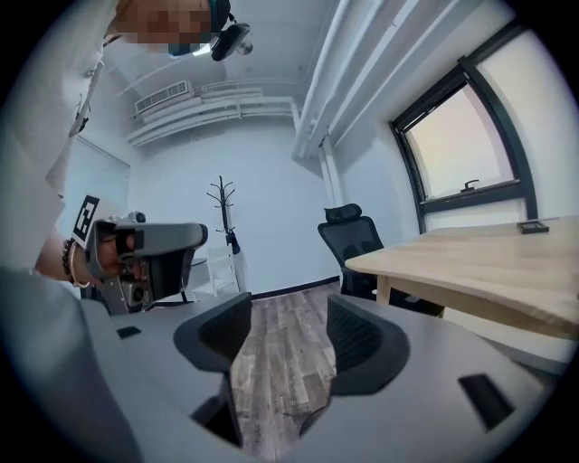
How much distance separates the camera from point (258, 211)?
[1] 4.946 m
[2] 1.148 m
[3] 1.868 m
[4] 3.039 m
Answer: 3
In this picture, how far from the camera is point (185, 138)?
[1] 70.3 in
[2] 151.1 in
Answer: 1
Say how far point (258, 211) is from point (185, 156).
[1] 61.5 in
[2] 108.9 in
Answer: 1
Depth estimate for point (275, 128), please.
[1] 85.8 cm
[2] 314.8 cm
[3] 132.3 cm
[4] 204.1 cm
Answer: 4
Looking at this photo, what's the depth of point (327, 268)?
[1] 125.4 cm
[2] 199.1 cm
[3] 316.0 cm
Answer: 2
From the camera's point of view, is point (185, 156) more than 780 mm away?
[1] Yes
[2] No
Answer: 1
